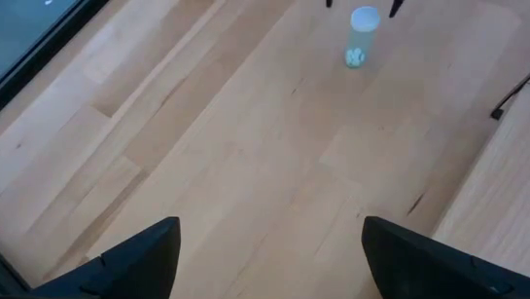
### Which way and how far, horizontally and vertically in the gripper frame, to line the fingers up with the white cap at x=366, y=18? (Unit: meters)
right 0.110m, up 0.098m

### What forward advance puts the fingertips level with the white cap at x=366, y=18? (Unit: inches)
around 9.4in

